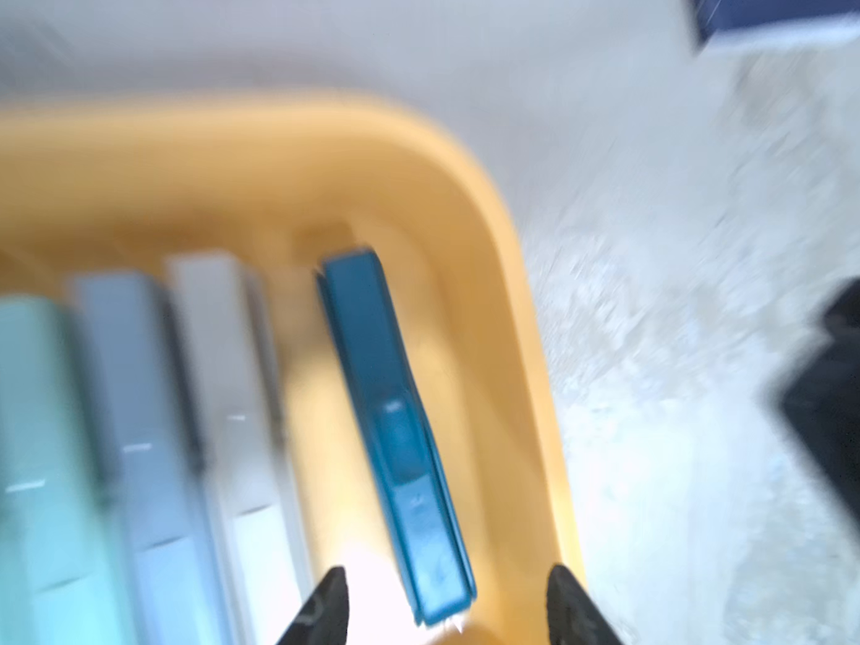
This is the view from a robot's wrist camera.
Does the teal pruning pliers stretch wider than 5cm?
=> nope
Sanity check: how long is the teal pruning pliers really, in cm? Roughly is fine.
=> ~14cm
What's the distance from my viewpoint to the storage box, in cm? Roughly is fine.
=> ~14cm
